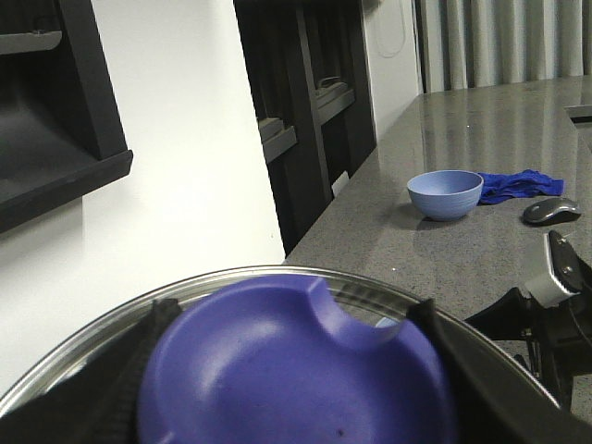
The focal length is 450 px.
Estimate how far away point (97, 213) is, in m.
0.48
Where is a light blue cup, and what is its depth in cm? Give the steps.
Position in the image: (445, 201)
Edge pixels: (410, 195), (479, 195)
Span in pixels = 479 - 410 = 69 px
Physical span ≈ 13.0 cm
Distance from the camera = focal length × physical span / span in pixels = 450 × 13.0 / 69 = 84.8 cm
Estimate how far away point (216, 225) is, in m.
0.68
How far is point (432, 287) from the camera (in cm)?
72.0
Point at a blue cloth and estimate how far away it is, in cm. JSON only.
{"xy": [527, 184], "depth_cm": 97.4}
